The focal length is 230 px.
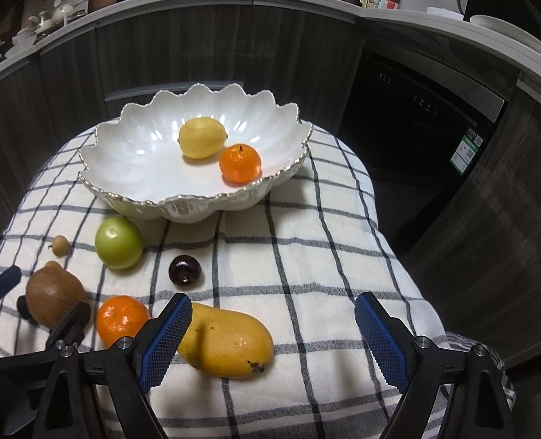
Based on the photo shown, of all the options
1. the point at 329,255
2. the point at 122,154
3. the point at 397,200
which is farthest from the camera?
the point at 397,200

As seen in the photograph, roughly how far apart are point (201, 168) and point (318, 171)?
6.19 inches

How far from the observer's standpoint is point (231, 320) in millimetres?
138

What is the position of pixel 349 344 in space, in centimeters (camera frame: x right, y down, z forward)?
(6.6, 10.2, 16.2)

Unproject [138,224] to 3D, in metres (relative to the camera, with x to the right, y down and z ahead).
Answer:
(-0.142, 0.004, 0.219)

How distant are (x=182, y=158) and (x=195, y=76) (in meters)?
0.622

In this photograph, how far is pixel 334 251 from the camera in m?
0.225

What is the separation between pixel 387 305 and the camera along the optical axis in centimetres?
18.7

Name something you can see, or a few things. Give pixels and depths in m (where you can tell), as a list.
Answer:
- white scalloped bowl [127, 197]
- yellow pear [228, 343]: 0.125 m
- black appliance [418, 101]: 0.400 m
- green apple [119, 242]: 0.161 m
- kiwi [54, 302]
- orange [240, 163]: 0.244 m

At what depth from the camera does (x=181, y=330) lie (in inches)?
3.74

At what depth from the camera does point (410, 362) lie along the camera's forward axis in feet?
0.183

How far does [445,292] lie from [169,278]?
1.540ft

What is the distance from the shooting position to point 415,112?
421mm

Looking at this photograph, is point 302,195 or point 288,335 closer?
point 288,335

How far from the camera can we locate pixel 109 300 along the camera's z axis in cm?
13.0

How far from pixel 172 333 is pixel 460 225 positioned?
458 millimetres

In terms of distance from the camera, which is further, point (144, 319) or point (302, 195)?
point (302, 195)

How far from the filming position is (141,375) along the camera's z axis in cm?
5.5
